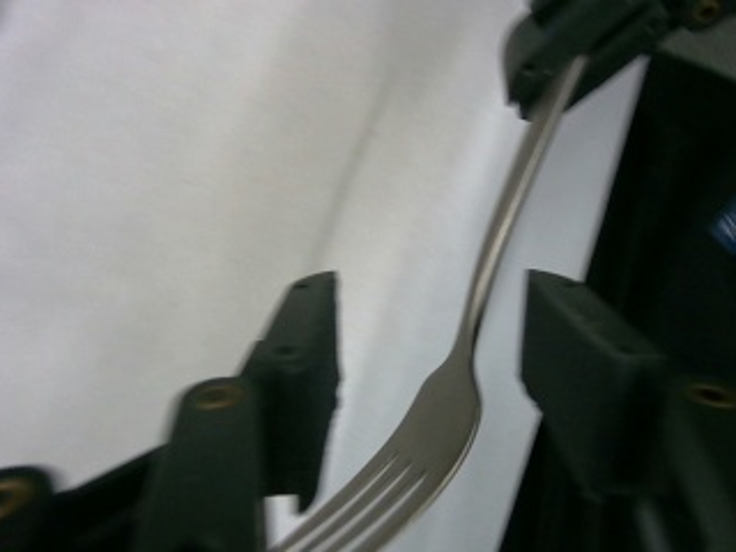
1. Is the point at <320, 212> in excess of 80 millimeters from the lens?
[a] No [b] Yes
b
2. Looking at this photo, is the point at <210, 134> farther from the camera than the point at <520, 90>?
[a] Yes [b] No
a
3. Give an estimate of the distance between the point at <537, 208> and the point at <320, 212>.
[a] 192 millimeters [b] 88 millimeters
b
